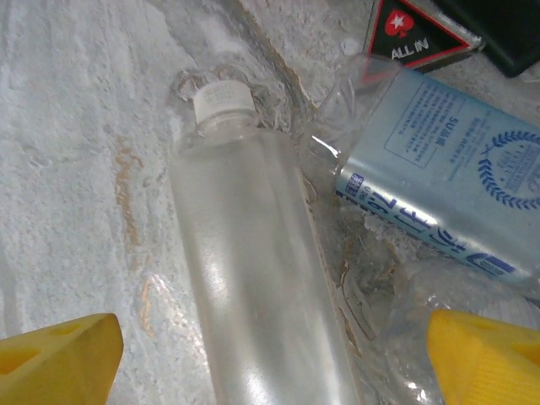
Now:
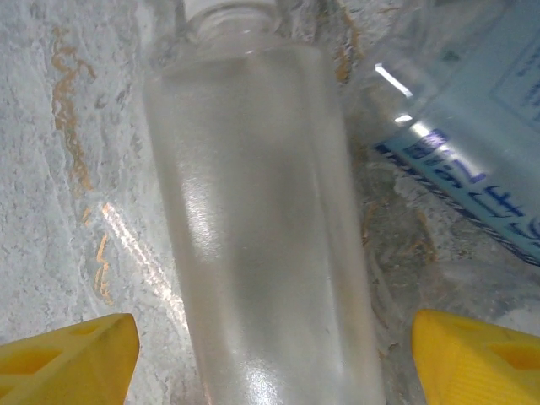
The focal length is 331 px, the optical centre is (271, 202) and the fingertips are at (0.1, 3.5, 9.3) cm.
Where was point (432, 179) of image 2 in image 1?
[373, 210]
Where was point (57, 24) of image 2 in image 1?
[120, 136]
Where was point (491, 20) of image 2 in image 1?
[377, 103]
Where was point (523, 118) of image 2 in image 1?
[408, 159]
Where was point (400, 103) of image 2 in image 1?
[330, 159]
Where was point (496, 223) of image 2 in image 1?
[424, 237]
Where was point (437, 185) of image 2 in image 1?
[378, 214]
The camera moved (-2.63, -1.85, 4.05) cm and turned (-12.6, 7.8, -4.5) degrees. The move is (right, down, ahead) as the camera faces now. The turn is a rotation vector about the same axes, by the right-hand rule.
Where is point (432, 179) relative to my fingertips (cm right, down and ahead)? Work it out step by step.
In image 1: (373, 210)
Lens distortion: small
With the camera's turn undone = (373, 210) rotated by (12.6, -7.8, 4.5) degrees = (328, 143)
Parallax in x = 328 - 432 = -104 px
Pixels from centre = 328 - 271 = 57 px
Depth = (focal length · move right - pixels from centre · move ahead) / parallax = (331 · (-2.63) - 57 · 4.05) / (-104) = (-870.53 - 230.85) / (-104) = -1101.38 / (-104) = 10.6 cm
Right of the camera = (x - centre x) · depth / focal length = (432 - 271) · 10.6 / 331 = 5.2 cm
Down from the camera = (y - centre y) · depth / focal length = (179 - 202) · 10.6 / 331 = -0.7 cm
Offset = (right, down, depth) - fingertips = (5.2, -0.7, 10.6) - (0.1, 3.5, 9.3) = (5.1, -4.2, 1.3) cm
Between the fingers? no
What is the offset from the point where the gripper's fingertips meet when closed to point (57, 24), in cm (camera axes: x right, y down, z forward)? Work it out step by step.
In image 1: (120, 136)
Lens distortion: small
With the camera's turn undone = (120, 136) rotated by (12.6, -7.8, 4.5) degrees = (56, 31)
Parallax in y = 31 - 24 = 7 px, too small to triangulate
Depth by eye ≈ 14.2 cm
Right of the camera ≈ -9.3 cm
Down from the camera ≈ -7.8 cm
Offset = (right, down, depth) - fingertips = (-9.3, -7.8, 14.2) - (0.1, 3.5, 9.3) = (-9.4, -11.3, 4.9) cm
Between the fingers? no
